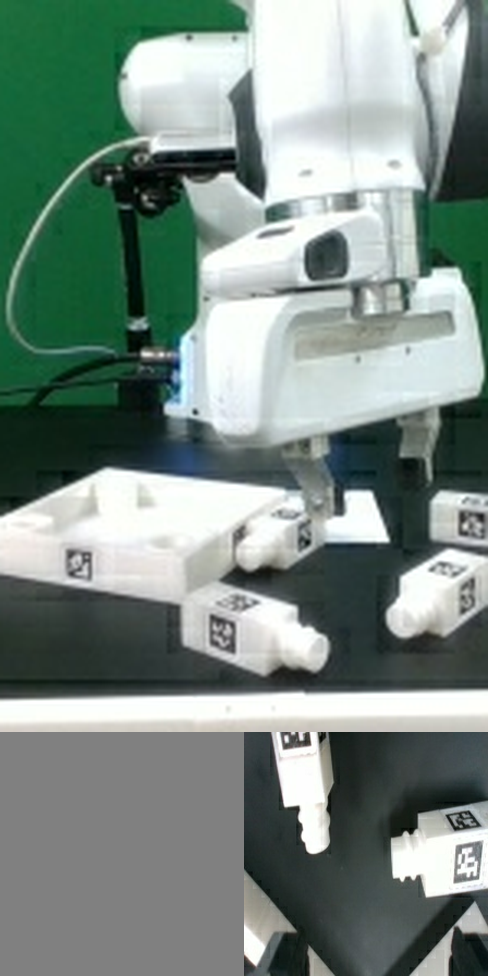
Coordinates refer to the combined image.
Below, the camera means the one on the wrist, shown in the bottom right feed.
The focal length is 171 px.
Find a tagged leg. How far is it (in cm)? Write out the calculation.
Position in the image: (304, 781)
Opposite edges: (281, 794), (329, 789)
Size in pixels = √((329 - 281)² + (794 - 789)²) = 48 px
True size ≈ 3.3 cm
Distance from the camera = focal length × true size / size in pixels = 171 × 3.3 / 48 = 11.8 cm
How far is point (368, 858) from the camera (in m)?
0.168
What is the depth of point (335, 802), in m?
0.154
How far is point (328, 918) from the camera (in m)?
0.188
